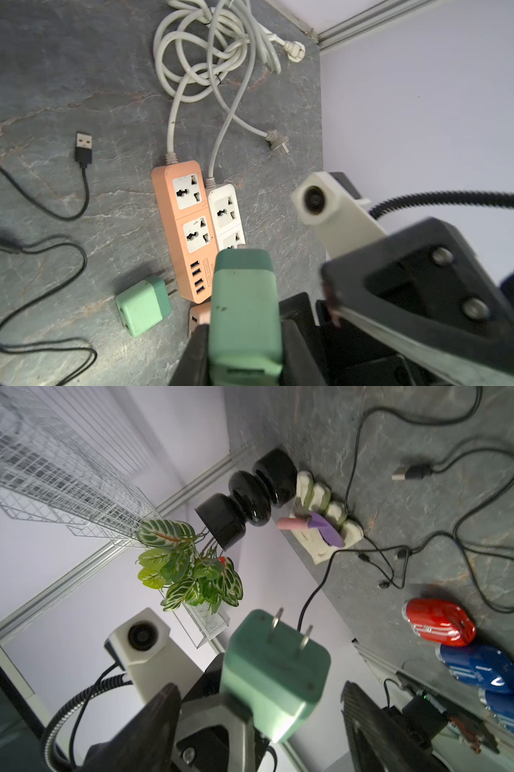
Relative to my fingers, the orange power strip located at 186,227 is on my left.
